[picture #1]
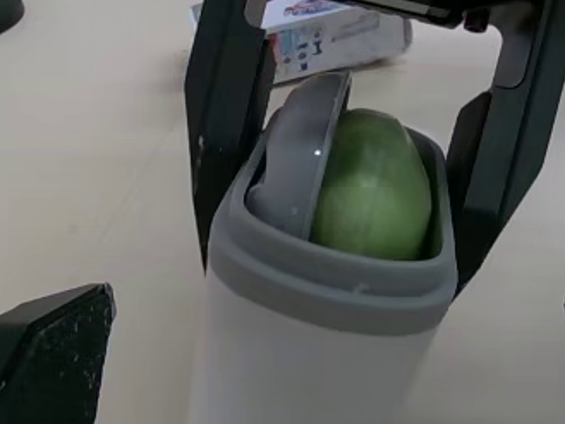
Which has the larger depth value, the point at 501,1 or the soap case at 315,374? the point at 501,1
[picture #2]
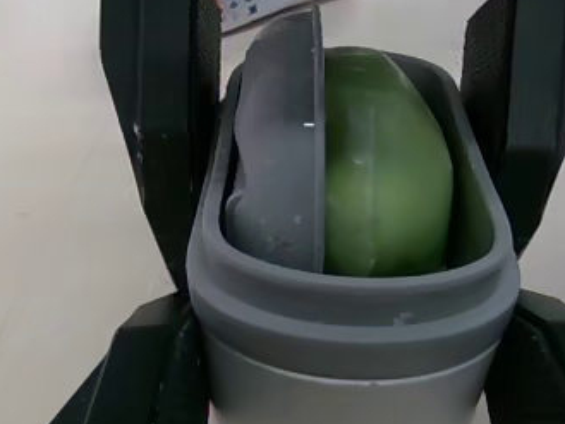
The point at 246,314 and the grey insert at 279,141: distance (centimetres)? 2.2 centimeters
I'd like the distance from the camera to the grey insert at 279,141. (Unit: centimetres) 8.3 centimeters
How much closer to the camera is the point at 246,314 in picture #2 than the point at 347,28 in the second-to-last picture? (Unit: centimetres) 30.2 centimeters
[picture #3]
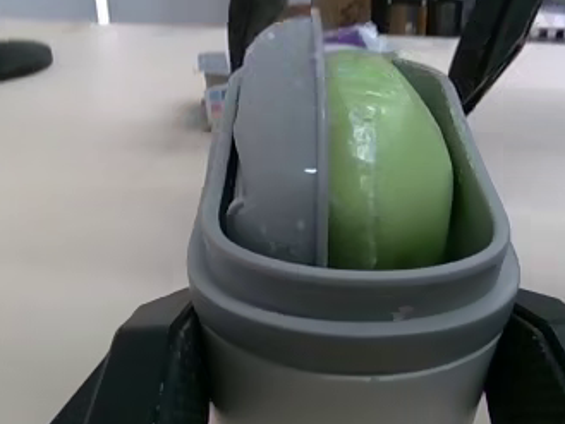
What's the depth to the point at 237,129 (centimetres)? 8.5 centimeters
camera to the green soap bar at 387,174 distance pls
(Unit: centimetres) 8.0 centimeters
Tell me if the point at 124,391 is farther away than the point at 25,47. no
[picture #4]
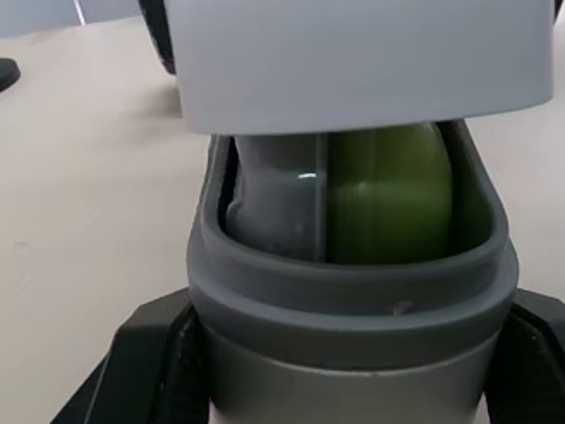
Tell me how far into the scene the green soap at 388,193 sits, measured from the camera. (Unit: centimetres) 7.5 centimeters
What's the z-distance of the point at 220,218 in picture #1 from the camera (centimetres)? 11.2 centimeters
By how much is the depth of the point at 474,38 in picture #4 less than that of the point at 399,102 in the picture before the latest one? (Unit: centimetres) 2.1 centimeters
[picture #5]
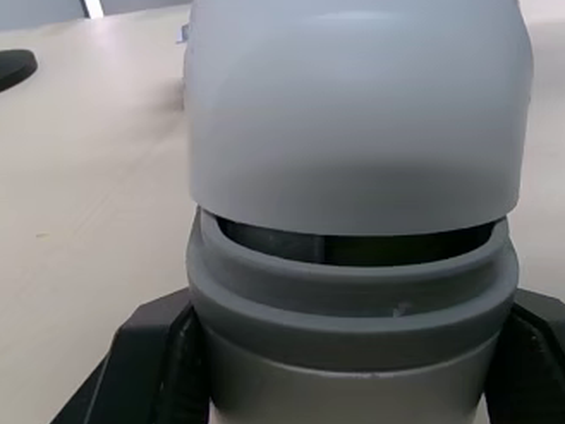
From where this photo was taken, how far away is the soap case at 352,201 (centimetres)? 6.8 centimeters
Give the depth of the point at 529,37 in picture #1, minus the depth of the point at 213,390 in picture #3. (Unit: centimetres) 5.3 centimeters
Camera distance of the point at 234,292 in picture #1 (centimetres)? 10.7 centimeters
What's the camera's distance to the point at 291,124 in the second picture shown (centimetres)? 8.4 centimeters
